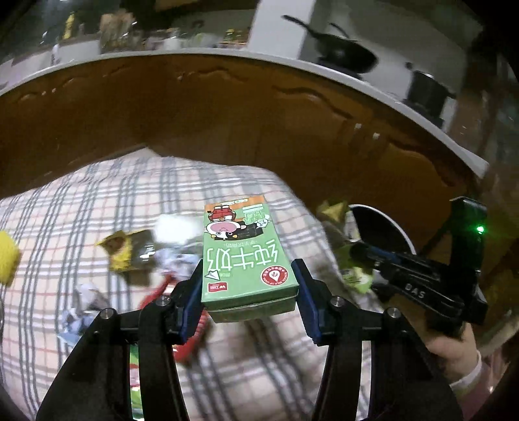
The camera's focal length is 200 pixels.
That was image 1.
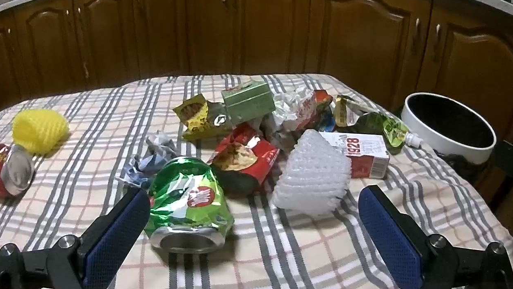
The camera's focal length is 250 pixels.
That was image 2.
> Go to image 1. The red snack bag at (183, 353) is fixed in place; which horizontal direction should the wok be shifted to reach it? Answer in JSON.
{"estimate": "left"}
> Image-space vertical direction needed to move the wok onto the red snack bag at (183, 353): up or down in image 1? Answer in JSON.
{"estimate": "down"}
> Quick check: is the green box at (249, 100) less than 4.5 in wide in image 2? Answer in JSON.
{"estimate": true}
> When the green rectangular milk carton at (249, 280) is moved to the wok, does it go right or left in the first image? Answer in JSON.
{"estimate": "right"}
